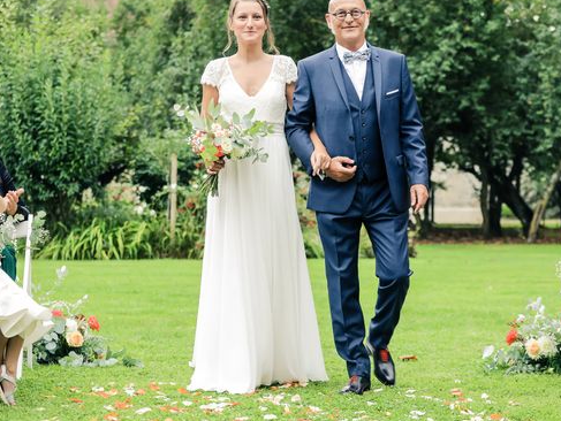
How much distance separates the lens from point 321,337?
1001cm

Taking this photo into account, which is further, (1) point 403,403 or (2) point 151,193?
(2) point 151,193

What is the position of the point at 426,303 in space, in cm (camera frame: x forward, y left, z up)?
(1271, -169, -107)

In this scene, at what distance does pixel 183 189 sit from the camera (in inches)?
808

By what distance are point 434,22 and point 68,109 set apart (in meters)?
11.2

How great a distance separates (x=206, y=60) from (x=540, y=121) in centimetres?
896

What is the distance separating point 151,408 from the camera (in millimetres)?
6075

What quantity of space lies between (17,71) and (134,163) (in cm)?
308

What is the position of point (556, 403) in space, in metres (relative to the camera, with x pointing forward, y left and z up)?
(6.39, -1.61, -1.12)

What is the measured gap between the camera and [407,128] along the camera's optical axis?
6708 mm

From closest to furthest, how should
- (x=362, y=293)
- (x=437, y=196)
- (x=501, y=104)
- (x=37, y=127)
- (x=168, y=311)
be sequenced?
1. (x=168, y=311)
2. (x=362, y=293)
3. (x=37, y=127)
4. (x=501, y=104)
5. (x=437, y=196)

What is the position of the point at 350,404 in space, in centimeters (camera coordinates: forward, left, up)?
(625, -40, -110)

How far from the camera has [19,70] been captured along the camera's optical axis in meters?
20.1

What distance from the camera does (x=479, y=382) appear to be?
23.6ft

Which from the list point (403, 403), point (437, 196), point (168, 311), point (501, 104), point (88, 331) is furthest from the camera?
point (437, 196)

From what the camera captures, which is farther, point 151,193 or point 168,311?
point 151,193

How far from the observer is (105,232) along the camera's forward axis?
66.5 ft

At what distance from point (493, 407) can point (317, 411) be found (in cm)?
102

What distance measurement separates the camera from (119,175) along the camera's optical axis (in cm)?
2240

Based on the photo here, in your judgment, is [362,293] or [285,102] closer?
[285,102]

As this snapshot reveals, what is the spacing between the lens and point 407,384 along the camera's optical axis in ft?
23.2

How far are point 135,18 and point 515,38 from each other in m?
15.8

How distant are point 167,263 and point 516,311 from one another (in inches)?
310
